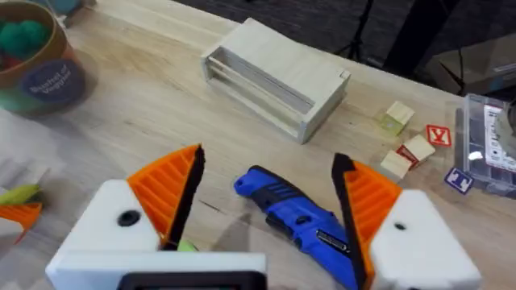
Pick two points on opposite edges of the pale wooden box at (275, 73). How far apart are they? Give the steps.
True span: about 12.0 cm
Endpoints: (251, 111), (295, 42)
Span in the image = sqrt((295 - 251)^2 + (111 - 42)^2) = 82 px
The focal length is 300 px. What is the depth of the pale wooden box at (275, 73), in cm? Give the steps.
Depth = focal length * true span / span in the image = 300 * 12.0 / 82 = 43.9 cm
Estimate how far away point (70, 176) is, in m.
0.380
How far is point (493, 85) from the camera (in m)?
1.542
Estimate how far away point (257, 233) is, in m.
0.348
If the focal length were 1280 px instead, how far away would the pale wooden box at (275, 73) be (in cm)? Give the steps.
Depth = focal length * true span / span in the image = 1280 * 12.0 / 82 = 187.3 cm
